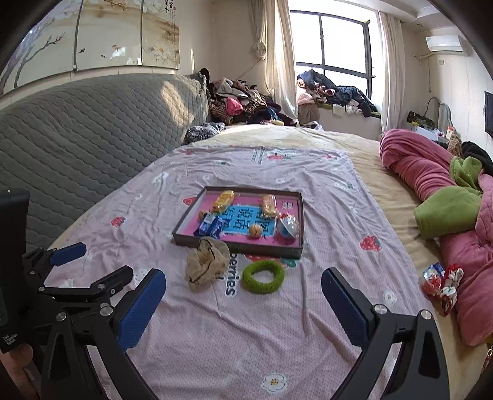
Ignore everything else; how wide is the green scrunchie at column 252, row 285? Report lengths in cm. Just the number.
=> 7.6
Who is nearer to the camera, the green scrunchie at column 252, row 285 or the pink quilt at column 223, row 341?
=> pink quilt
